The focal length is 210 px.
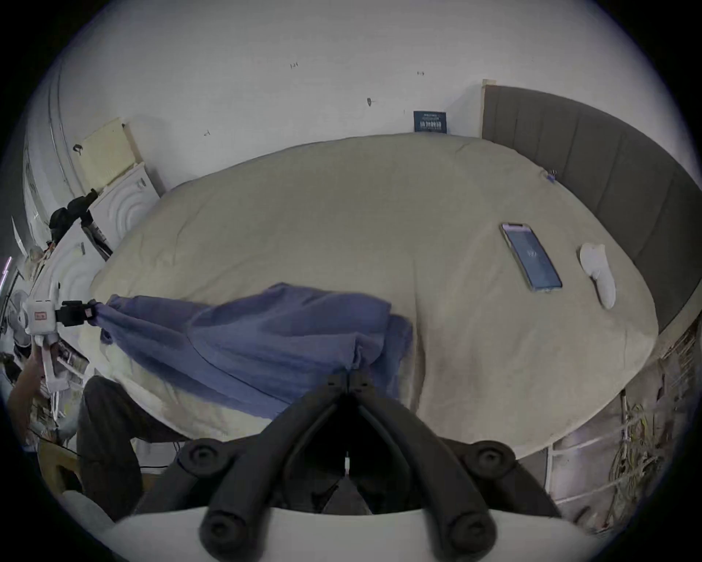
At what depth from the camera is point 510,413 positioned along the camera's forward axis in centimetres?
14.1

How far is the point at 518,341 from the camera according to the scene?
183mm

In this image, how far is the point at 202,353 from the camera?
0.569 ft

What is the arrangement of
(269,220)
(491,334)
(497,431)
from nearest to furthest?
1. (497,431)
2. (491,334)
3. (269,220)

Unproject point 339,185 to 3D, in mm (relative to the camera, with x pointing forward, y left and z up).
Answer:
(463, 28, 229)

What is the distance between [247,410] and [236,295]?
173 mm

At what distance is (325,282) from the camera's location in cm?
27.7

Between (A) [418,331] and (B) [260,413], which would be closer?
(B) [260,413]

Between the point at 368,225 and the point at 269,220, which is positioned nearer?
the point at 368,225

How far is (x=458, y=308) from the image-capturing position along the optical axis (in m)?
0.225

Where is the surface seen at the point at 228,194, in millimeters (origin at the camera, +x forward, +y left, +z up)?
(583, 413, 291)

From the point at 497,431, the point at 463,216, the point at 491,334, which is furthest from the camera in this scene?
the point at 463,216

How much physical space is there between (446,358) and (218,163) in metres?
1.520

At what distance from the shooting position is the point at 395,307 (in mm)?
239

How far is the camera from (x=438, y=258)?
0.276m

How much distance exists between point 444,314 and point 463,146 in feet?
2.379

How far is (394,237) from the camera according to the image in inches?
12.35

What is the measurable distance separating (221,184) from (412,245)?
0.860 metres

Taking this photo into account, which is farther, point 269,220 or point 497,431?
point 269,220

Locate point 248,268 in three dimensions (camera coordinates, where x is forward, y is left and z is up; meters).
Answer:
(0.317, 0.169, 0.022)

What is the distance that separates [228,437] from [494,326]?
318 millimetres

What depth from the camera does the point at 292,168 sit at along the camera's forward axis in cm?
62.8

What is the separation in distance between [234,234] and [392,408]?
17.42 inches
